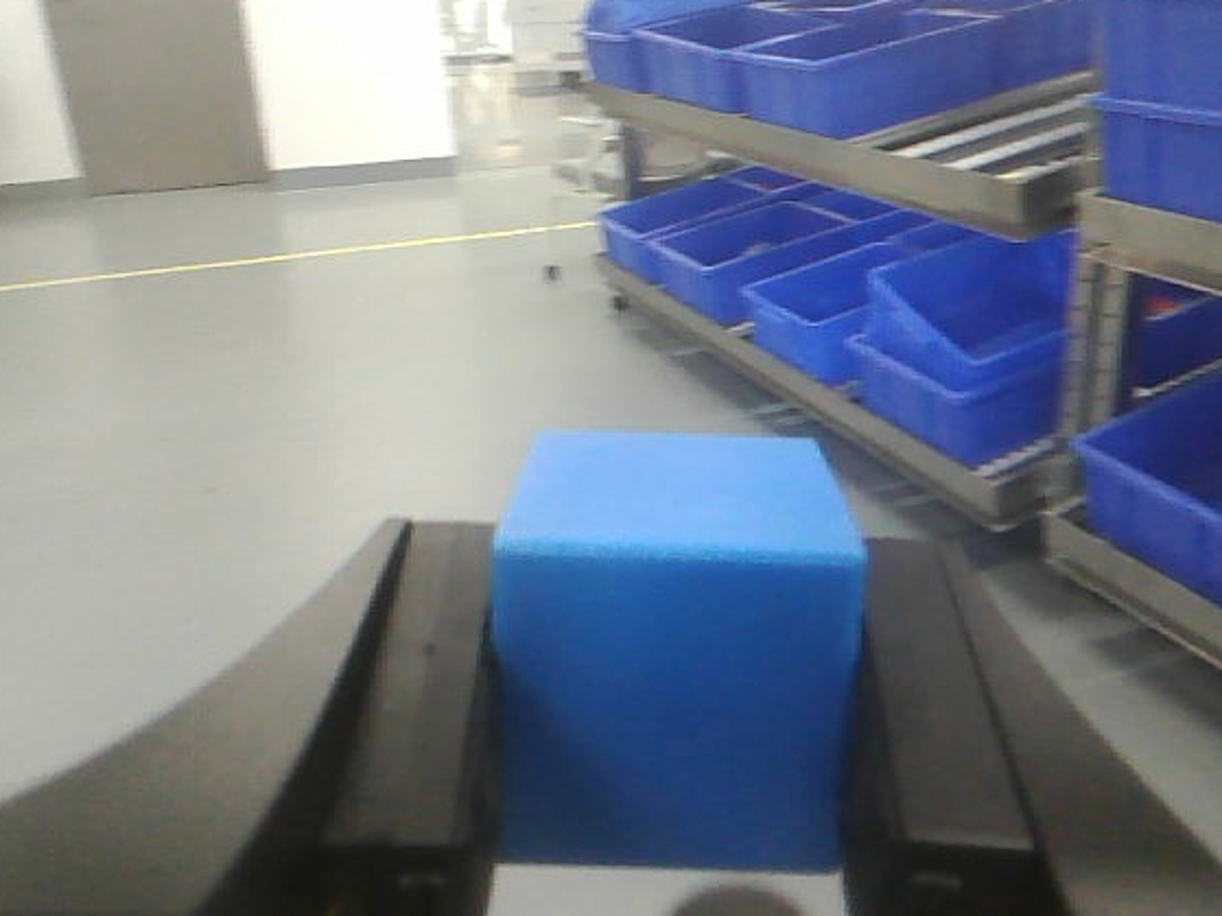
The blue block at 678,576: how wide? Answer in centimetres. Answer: Around 3.2 cm across.
